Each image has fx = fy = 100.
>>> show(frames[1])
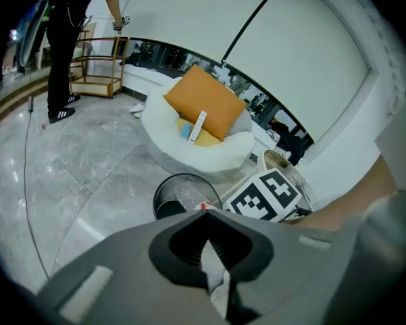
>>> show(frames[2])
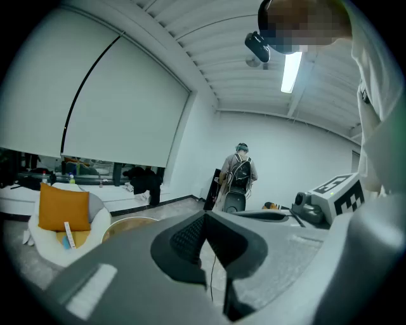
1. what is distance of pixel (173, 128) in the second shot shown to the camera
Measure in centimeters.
178.4
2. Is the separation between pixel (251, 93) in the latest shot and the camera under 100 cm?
no
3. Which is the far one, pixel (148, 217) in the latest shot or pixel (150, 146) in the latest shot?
pixel (150, 146) in the latest shot
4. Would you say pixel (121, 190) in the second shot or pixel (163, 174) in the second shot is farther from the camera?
pixel (163, 174) in the second shot
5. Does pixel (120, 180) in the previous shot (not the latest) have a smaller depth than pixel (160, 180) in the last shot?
yes
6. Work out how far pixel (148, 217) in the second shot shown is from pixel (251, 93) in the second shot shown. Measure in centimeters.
276.0
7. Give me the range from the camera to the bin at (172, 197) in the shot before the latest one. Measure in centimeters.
52.4
